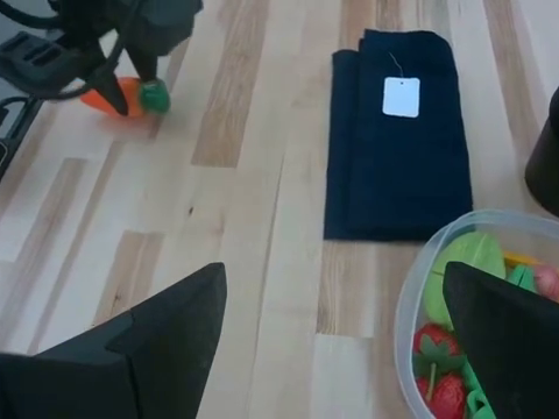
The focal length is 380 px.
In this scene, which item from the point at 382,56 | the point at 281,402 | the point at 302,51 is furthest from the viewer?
the point at 302,51

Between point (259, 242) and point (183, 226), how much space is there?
0.071 metres

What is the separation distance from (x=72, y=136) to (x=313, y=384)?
1.116 ft

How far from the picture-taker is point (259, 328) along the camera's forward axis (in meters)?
0.294

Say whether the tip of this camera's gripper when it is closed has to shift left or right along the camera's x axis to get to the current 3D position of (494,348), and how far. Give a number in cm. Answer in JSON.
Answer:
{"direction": "right", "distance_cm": 3.0}

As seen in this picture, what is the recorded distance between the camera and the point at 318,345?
284 mm

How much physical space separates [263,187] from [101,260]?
154 millimetres

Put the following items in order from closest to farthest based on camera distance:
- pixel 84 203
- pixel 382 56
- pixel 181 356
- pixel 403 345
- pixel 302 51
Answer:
1. pixel 181 356
2. pixel 403 345
3. pixel 84 203
4. pixel 382 56
5. pixel 302 51

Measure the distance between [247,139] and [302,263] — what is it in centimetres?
14.3

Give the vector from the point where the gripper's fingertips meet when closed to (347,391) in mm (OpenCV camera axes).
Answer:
(32, 112, 159)

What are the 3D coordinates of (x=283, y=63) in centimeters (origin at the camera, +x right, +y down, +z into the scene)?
(0.5, -16.6, 42.9)

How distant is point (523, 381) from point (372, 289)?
0.233 metres

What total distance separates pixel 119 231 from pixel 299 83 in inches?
9.36

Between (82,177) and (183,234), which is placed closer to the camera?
(183,234)

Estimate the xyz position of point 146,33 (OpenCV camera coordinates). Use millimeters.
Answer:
(-100, -133, 291)

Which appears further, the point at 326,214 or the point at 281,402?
the point at 326,214

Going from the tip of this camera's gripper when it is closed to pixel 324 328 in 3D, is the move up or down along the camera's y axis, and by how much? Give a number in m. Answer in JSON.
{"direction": "down", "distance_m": 0.073}

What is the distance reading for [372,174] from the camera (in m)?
0.338

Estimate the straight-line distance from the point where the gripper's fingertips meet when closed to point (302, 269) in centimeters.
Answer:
20.8

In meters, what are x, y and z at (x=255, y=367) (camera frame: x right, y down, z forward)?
(-0.017, 0.117, 0.282)

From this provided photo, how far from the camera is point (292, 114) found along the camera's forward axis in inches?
15.46

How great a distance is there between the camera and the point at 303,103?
1.307ft

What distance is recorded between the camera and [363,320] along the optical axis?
0.949 ft

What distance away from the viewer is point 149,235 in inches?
13.43

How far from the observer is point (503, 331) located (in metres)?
0.076

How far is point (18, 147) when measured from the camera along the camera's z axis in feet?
1.316

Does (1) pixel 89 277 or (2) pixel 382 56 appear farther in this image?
(2) pixel 382 56
